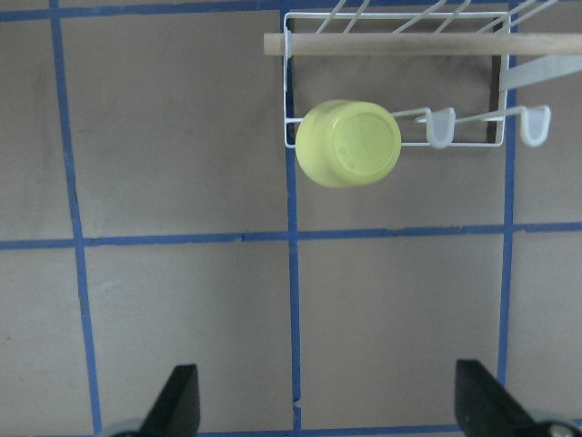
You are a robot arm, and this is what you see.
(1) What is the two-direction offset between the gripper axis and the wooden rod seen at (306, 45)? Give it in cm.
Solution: 0.4 centimeters left and 15.5 centimeters up
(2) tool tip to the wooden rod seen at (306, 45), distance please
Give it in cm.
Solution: 20.1 centimeters
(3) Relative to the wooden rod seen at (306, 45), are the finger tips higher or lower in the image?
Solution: lower
